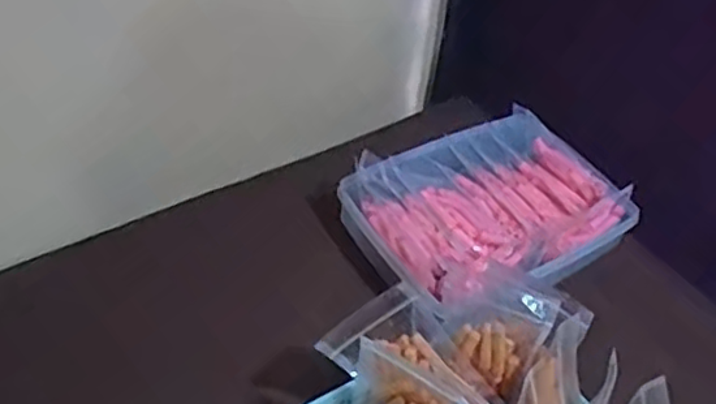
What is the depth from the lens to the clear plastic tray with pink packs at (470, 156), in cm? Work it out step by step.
Edges: (359, 248), (603, 175)
Actual size across the view: about 28.8 cm
Apparent size = sqrt((603 - 359)^2 + (248 - 175)^2) = 255 px
Focal length: about 760 px
Depth = focal length * actual size / apparent size = 760 * 28.8 / 255 = 85.8 cm
